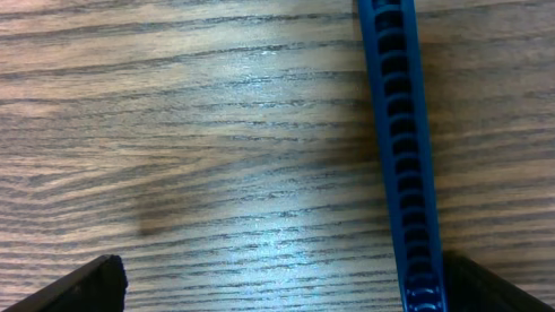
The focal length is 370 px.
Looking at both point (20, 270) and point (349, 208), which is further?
point (20, 270)

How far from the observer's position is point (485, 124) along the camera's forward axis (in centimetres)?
8.5

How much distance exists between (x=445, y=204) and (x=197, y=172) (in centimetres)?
6.5

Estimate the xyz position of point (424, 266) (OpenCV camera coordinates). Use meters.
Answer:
(0.036, 0.027, 0.092)

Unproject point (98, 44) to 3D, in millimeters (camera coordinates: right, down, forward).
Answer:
(-45, -28, 92)

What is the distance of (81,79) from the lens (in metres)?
0.096

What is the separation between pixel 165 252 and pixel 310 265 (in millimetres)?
43

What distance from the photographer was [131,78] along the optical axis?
9.4 centimetres

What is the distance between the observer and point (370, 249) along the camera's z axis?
100mm

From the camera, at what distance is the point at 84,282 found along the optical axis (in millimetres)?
79

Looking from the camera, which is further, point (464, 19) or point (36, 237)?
point (36, 237)

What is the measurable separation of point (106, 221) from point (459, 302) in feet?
0.318

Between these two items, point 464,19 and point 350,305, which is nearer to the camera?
point 464,19

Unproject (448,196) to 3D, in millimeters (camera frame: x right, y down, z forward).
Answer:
(43, 10, 92)

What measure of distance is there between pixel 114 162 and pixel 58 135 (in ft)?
0.058

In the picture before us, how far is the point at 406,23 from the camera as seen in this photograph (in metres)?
0.076

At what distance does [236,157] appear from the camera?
9.7 centimetres

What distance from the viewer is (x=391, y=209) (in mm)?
89

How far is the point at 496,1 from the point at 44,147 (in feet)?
0.396

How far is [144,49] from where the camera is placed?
0.091 meters

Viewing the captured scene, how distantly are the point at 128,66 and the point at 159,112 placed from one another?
1.4cm
